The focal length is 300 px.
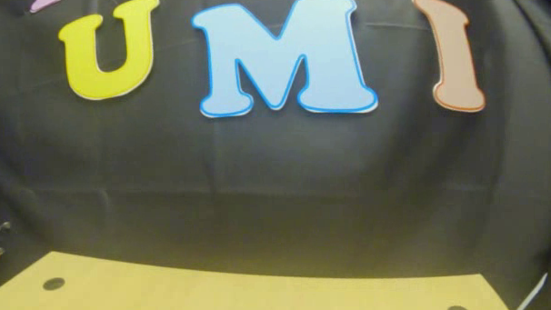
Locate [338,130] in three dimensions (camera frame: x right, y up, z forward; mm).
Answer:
(122, 57, 556)

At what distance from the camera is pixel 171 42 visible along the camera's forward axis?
2.010 feet

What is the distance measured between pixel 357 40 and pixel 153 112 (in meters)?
0.48

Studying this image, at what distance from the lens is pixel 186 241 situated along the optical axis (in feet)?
2.04

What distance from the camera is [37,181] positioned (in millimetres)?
643

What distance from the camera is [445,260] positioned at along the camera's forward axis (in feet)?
1.76

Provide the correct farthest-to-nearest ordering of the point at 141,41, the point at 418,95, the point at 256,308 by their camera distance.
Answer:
the point at 141,41, the point at 418,95, the point at 256,308

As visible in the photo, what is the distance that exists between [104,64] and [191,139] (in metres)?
0.34

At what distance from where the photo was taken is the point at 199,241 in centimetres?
62.0

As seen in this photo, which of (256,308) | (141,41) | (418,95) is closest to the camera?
(256,308)

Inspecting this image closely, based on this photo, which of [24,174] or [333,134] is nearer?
[333,134]

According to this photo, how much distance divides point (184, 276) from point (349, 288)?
32.6 centimetres

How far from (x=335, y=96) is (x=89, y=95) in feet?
1.93

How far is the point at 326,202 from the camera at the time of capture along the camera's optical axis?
1.866 ft

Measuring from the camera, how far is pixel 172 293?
0.44 meters

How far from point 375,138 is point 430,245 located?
278 millimetres

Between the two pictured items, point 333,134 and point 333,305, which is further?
point 333,134

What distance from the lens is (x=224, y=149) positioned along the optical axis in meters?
0.60

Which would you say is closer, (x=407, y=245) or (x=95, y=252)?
(x=407, y=245)

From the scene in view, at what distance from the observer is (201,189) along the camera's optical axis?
2.015 ft

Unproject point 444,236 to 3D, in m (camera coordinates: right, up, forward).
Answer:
(0.376, -0.164, 0.536)

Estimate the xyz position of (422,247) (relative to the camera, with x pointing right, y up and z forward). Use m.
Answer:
(0.326, -0.194, 0.544)

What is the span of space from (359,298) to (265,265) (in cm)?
23.4
